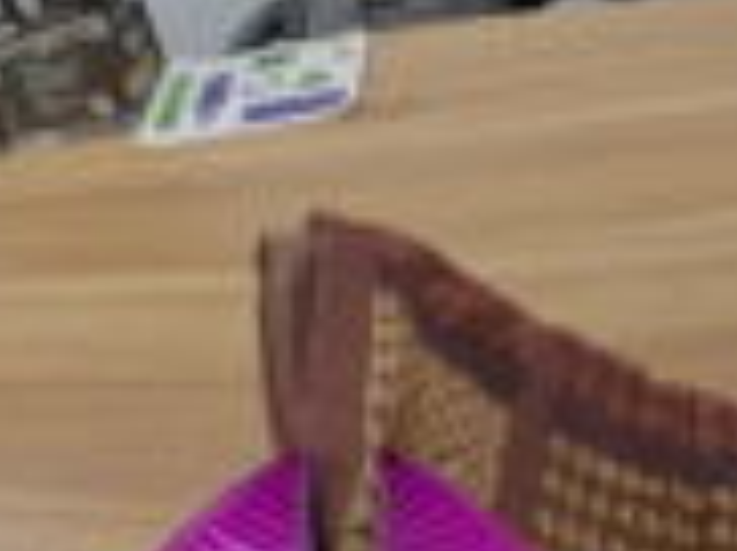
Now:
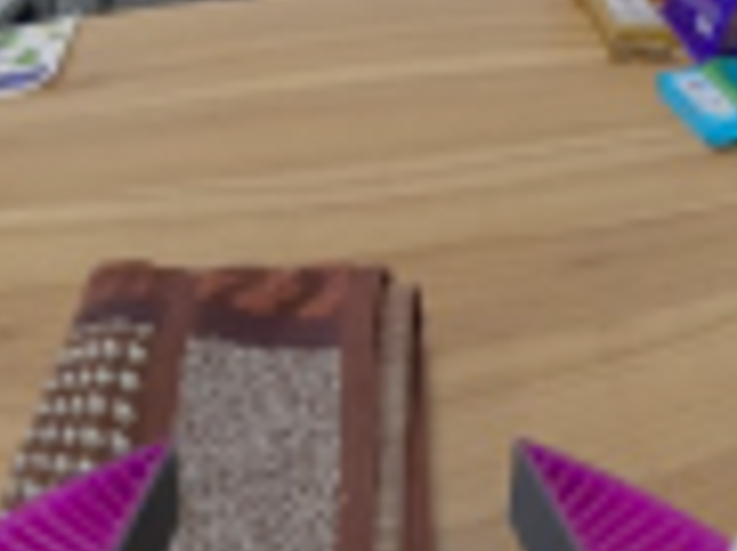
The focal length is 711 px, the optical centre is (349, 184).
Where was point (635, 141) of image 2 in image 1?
out of view
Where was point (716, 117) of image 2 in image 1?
out of view
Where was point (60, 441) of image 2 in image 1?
out of view
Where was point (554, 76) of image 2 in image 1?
out of view
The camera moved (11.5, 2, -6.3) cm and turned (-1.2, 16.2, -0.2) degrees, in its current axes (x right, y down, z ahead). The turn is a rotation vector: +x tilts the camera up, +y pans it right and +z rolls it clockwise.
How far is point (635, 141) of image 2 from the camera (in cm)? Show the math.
In image 1: out of view, so can't triangulate
Depth: about 50.6 cm
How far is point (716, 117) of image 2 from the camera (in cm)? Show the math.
In image 1: out of view, so can't triangulate
Depth: about 49.6 cm
